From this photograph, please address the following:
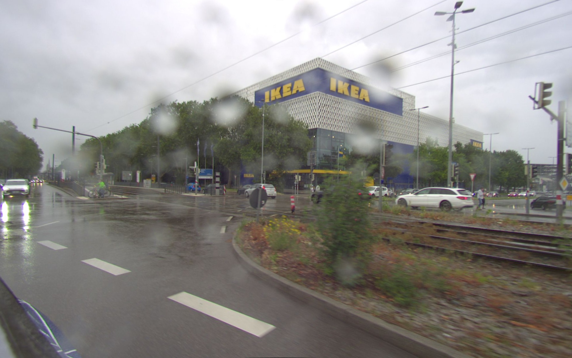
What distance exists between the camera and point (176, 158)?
76.3m

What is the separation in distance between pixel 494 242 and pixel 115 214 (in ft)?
47.8

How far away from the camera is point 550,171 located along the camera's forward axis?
1650 centimetres

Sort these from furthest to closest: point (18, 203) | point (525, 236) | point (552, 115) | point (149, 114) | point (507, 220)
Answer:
point (149, 114) → point (18, 203) → point (552, 115) → point (507, 220) → point (525, 236)

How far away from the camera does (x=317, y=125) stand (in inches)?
2869

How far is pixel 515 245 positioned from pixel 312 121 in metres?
68.4

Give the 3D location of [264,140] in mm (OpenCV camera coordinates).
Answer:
(-2998, -6623, 53766)

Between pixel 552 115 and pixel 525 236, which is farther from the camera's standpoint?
pixel 552 115

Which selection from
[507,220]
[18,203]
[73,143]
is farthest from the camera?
[73,143]

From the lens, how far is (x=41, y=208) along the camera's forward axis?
657 inches

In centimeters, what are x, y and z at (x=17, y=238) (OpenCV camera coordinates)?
(-719, 159, 809)

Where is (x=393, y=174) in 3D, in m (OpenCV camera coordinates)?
(22.45, -0.62, 59.35)

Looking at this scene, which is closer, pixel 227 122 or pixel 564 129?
pixel 564 129

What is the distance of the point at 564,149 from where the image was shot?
16.1m

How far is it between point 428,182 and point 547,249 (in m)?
78.2

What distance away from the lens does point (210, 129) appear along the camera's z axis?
6461 centimetres

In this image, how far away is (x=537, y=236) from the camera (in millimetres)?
9214

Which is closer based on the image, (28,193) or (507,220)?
(507,220)

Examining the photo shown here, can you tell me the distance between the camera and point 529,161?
19.9 metres

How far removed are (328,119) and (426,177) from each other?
2772cm

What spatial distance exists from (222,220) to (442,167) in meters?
77.4

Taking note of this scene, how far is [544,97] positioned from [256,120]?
151ft

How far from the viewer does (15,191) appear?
27.2 meters
